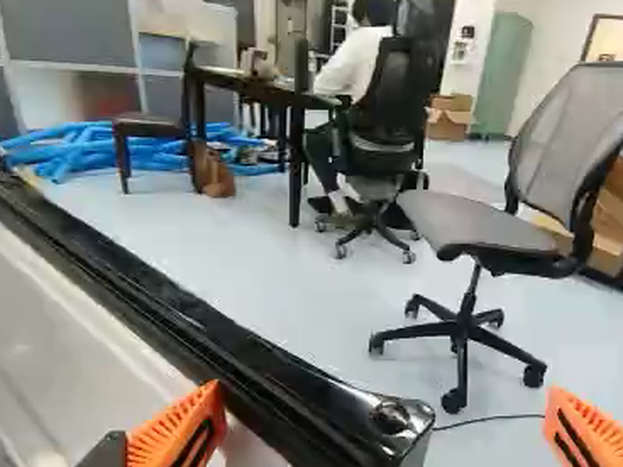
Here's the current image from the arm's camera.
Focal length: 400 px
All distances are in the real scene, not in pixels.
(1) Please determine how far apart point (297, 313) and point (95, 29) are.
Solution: 2.90 meters
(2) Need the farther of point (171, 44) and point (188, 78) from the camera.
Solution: point (171, 44)
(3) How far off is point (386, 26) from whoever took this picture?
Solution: 2.09 meters
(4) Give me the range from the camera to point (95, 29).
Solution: 3.47 meters
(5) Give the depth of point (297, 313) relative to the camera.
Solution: 1.68 meters
